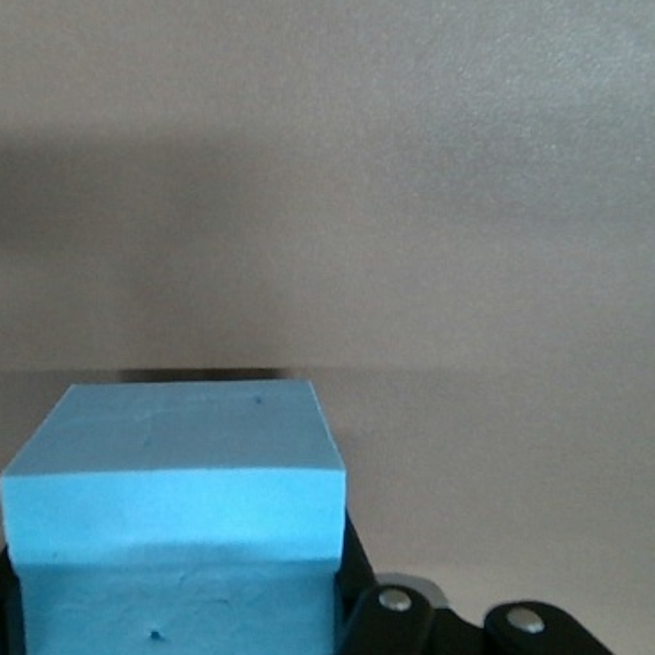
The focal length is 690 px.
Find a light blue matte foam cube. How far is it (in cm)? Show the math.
Location: (177, 509)
Opposite edges: (8, 543), (340, 543)
Span in the image = 340 − 8 = 332 px
Actual span ≈ 6.0 cm
Depth = focal length × actual span ÷ span in the image = 690 × 6.0 ÷ 332 = 12.5 cm
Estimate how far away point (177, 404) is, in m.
0.16
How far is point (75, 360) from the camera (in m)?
0.19
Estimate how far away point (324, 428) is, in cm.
14.5
